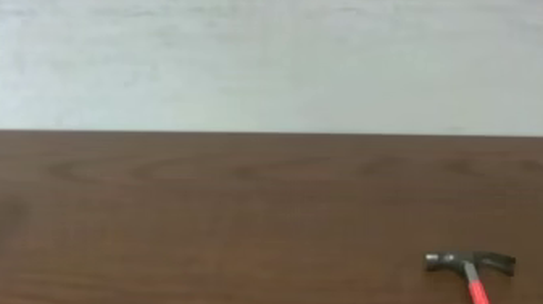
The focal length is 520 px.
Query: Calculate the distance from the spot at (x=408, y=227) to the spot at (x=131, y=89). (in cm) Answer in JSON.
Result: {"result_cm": 37.2}
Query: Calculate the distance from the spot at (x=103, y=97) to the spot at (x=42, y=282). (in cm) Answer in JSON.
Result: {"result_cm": 29.8}
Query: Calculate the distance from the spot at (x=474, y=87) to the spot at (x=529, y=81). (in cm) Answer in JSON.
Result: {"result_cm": 5.9}
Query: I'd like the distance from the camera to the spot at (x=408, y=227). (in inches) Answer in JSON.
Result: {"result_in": 17.1}
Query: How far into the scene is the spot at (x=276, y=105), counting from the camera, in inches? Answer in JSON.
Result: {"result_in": 24.4}
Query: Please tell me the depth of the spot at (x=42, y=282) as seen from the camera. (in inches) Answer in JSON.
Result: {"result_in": 15.8}
